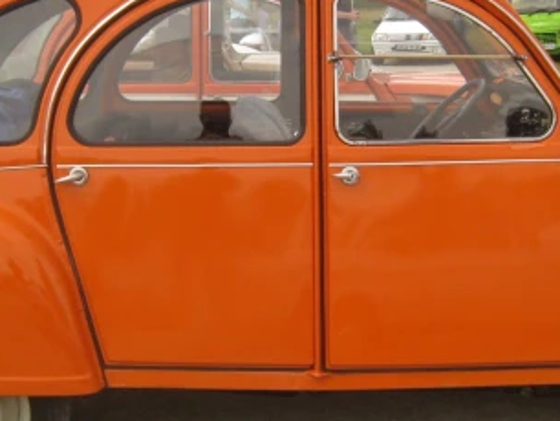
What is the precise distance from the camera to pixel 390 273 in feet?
11.2

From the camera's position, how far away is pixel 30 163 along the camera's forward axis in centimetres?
344

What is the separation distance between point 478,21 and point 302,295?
1113 mm

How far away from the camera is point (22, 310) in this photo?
336 cm

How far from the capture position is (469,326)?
3.46 metres

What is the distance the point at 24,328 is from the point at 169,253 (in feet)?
1.67

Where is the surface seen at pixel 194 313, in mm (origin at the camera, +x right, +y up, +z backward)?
(-278, -339, -3462)

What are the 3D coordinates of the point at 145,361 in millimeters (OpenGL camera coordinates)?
(-445, -500, -3513)

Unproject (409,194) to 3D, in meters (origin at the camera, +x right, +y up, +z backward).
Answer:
(0.43, 0.05, -3.41)

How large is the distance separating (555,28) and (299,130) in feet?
64.8

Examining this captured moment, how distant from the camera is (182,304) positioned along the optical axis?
11.3 feet

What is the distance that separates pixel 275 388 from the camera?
11.6ft

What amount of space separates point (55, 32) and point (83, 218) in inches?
25.3

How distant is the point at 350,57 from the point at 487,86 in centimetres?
49

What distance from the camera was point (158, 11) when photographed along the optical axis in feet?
11.4

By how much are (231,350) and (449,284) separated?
0.76 meters

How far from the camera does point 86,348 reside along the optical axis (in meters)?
3.46

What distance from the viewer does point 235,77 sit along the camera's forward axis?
352 centimetres
